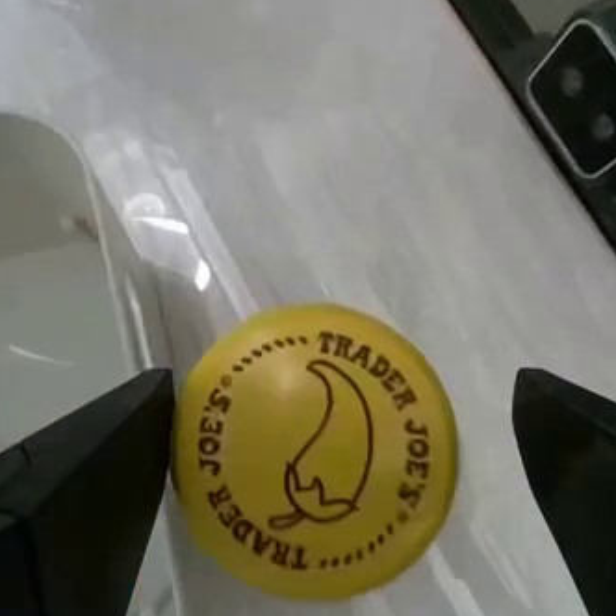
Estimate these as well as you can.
[INFO] the yellow lid distance from viewpoint (inches): 4
